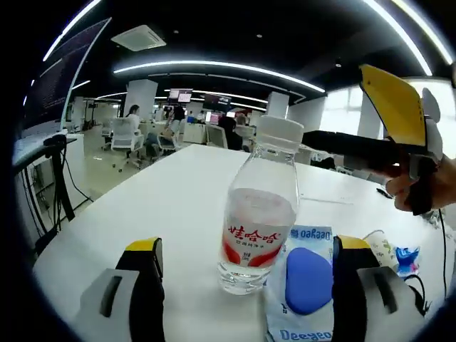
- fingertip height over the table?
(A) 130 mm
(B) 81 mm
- B
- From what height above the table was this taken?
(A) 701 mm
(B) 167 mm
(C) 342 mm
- B
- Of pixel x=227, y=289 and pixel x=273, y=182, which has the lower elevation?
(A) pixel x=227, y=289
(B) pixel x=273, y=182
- A
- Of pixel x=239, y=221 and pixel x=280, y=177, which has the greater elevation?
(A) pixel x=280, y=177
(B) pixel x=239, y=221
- A
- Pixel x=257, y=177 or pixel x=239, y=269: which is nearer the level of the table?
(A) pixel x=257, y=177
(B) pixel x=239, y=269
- B
